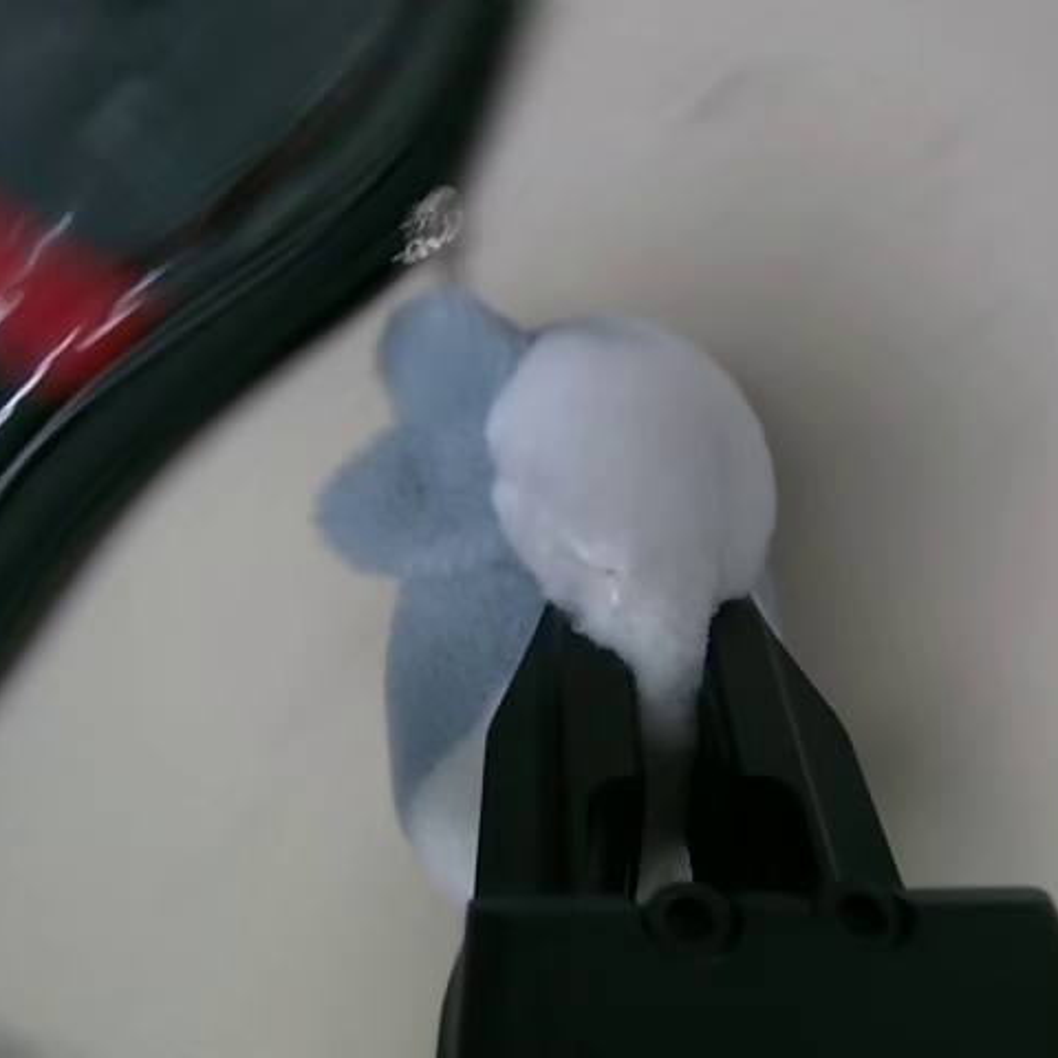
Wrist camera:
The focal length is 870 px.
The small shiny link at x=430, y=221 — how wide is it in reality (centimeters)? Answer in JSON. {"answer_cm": 1.1}
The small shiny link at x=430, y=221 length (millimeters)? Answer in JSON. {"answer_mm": 19}
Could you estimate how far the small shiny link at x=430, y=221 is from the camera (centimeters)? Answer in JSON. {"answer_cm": 18.2}
